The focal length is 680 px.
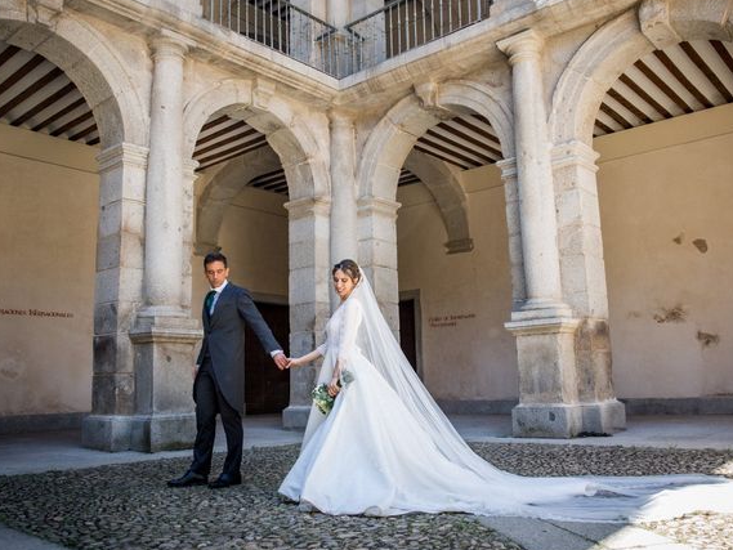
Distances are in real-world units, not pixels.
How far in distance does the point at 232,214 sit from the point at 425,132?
4.25m

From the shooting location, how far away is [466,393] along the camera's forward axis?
11824 millimetres

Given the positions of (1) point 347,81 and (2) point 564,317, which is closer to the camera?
(2) point 564,317

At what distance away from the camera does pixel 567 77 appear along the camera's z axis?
746cm

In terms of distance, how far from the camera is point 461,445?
4053mm

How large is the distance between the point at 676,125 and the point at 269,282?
748 cm

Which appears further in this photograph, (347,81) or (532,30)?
(347,81)

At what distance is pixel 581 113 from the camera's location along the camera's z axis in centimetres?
746

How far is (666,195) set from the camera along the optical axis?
33.1 feet

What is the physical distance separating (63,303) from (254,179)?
422 centimetres

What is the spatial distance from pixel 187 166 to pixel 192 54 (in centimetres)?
136

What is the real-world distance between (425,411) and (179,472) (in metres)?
2.04

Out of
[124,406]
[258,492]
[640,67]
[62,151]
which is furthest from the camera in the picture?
[62,151]

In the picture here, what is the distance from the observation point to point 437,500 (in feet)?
11.4

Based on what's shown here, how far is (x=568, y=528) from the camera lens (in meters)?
2.92

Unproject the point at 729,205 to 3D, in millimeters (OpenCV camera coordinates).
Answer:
(5141, -985, 9502)

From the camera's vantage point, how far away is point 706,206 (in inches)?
382

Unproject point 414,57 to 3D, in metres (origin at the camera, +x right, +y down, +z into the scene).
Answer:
(0.59, -2.68, 8.30)

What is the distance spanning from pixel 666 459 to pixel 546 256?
276cm

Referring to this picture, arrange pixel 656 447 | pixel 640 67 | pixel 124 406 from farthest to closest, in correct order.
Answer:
pixel 640 67, pixel 124 406, pixel 656 447

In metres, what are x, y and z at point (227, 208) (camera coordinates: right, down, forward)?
(-2.47, -1.19, 12.08)

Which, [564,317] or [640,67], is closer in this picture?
[564,317]

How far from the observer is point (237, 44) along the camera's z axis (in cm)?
784
